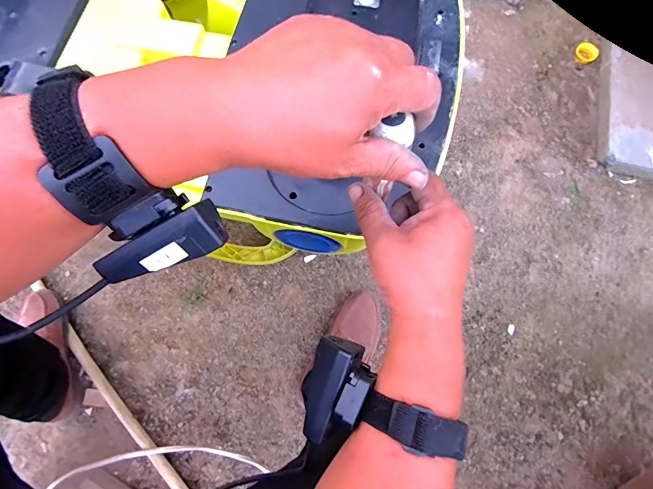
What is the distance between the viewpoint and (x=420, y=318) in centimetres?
24.4

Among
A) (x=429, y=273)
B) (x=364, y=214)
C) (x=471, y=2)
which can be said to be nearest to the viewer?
(x=429, y=273)

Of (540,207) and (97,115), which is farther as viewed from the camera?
(540,207)

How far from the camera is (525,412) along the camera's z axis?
0.730 m

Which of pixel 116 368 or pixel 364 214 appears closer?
pixel 364 214

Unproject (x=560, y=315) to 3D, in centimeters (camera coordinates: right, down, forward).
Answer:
(49.3, 15.0, 76.9)

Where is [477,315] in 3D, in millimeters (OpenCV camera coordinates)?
(324, 152, 785)

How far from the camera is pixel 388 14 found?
0.485 m

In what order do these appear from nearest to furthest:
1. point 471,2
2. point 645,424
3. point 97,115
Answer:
1. point 97,115
2. point 645,424
3. point 471,2

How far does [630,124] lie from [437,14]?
682mm

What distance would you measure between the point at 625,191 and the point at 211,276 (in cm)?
97.5

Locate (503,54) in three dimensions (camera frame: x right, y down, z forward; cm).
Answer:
(45.9, -49.1, 94.4)

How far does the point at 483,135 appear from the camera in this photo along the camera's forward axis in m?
0.893

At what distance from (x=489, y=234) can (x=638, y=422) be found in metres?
0.460

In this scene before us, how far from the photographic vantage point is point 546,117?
0.907 meters

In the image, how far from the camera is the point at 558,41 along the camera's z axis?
0.964m

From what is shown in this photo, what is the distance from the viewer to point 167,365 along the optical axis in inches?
29.79

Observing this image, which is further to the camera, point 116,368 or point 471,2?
point 471,2

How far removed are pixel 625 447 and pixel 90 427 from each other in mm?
1046

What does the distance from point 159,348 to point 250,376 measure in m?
0.201

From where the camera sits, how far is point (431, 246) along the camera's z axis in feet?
0.835

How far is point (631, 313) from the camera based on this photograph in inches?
30.45

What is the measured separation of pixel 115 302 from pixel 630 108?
4.146ft
